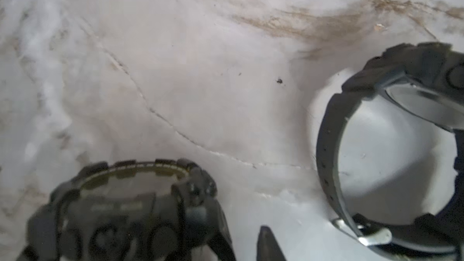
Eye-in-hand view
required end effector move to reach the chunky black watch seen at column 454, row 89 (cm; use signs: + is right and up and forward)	+8.3, +4.8, +2.1
